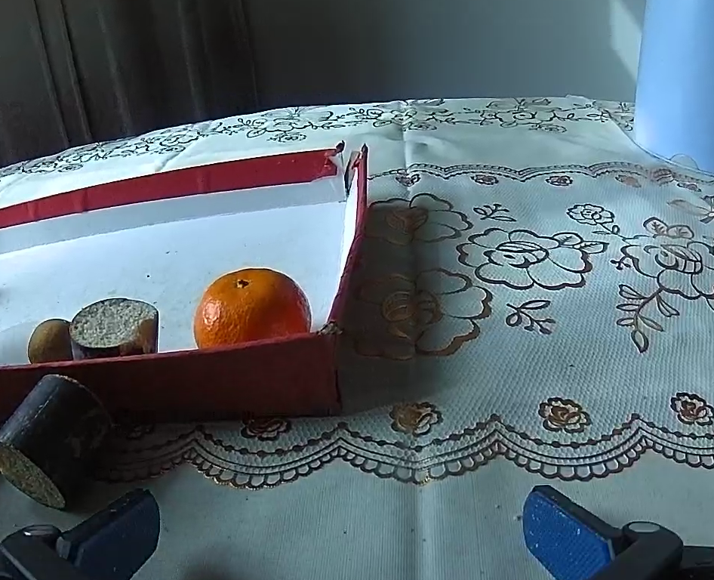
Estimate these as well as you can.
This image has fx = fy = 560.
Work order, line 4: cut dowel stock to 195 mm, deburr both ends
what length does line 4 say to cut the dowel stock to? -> Line 4 says to cut it to 195 mm.
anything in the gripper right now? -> No, it's empty.
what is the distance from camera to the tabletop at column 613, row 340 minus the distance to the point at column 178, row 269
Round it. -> -8 centimetres
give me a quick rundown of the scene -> A table is covered with a pale cloth patterned with brown flowers and scalloped borders. On the left is a shallow red box with a white inside, holding an orange citrus fruit, a small round brown item and a short dark cylinder with a speckled top, with a similar cylinder lying just outside it. A light blue object stands at the upper right, and the tips of an open gripper show along the bottom.
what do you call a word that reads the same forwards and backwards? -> It's called a palindrome.
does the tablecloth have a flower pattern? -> Yes, it has brown flowers printed on it.
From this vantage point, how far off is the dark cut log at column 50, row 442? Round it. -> 15 centimetres
